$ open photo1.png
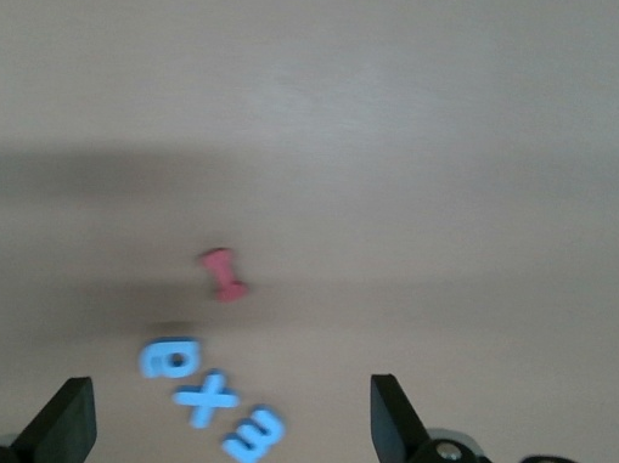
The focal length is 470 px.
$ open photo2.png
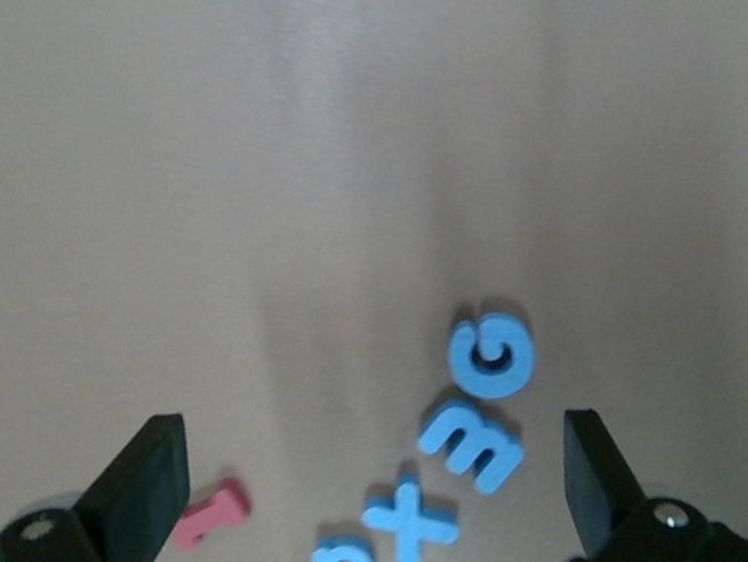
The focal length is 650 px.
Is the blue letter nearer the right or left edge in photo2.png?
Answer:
Right.
